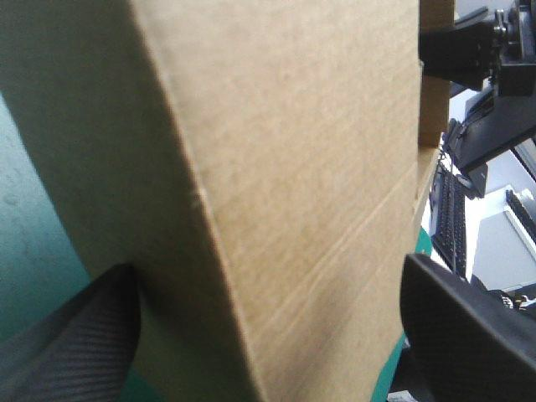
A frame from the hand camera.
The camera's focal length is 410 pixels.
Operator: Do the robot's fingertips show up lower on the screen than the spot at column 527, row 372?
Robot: no
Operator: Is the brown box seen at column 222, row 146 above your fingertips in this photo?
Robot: yes
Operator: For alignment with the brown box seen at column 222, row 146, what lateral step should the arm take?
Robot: 1.1 cm to the left
